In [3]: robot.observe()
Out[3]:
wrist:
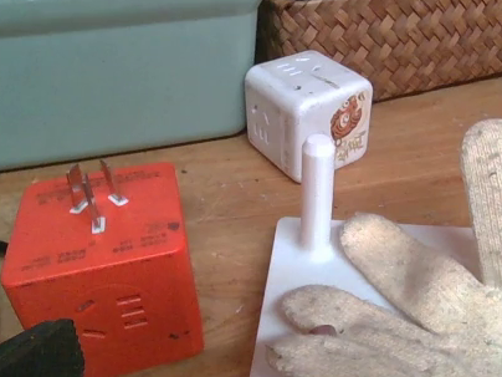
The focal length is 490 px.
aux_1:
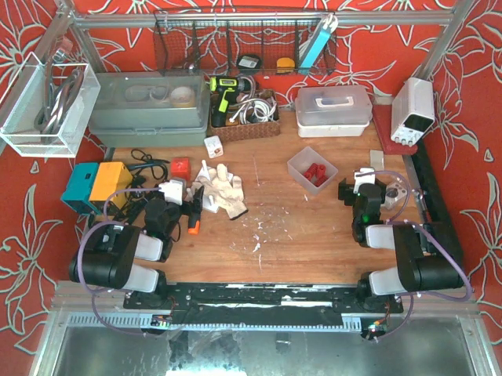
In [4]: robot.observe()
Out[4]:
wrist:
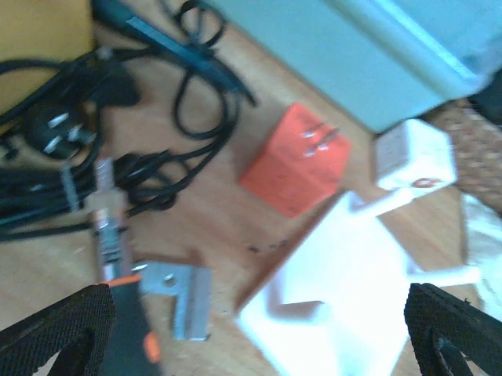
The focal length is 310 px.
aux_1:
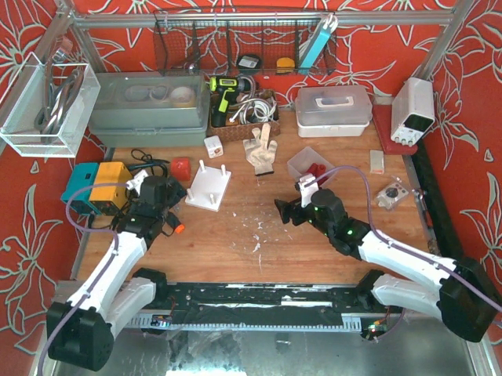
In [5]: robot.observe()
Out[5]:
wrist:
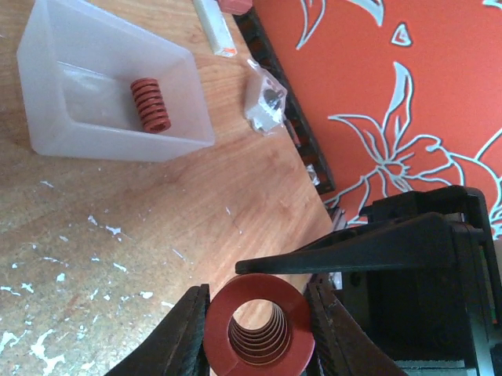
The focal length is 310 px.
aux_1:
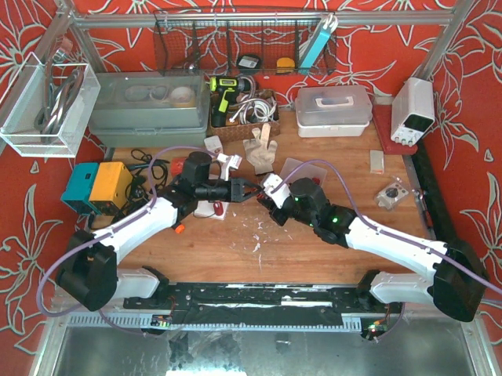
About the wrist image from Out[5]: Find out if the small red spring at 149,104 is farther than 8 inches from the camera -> Yes.
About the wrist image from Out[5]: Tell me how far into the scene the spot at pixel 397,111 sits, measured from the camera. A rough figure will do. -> The spot at pixel 397,111 sits 25 inches from the camera.
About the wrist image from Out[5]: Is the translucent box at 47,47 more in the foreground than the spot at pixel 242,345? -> No.
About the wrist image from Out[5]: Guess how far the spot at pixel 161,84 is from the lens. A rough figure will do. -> The distance between the lens and the spot at pixel 161,84 is 13 inches.
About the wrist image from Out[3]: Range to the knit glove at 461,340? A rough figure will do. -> In camera coordinates, the knit glove at 461,340 has a depth of 7 inches.
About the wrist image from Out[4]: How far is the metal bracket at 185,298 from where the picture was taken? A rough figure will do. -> The image puts the metal bracket at 185,298 at a depth of 8 inches.
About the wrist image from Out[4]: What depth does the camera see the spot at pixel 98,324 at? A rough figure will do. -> Measured from the camera, the spot at pixel 98,324 is 3 inches away.
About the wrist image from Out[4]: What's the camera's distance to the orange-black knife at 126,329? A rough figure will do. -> From the lens, the orange-black knife at 126,329 is about 6 inches away.
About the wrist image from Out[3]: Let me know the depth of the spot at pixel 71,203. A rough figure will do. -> The spot at pixel 71,203 lies at roughly 8 inches from the camera.
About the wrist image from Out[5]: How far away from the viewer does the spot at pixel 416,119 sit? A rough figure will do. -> Relative to the camera, the spot at pixel 416,119 sits at a depth of 24 inches.
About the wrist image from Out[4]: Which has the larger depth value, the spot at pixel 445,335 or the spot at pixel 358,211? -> For the spot at pixel 445,335 versus the spot at pixel 358,211, the deeper object is the spot at pixel 358,211.
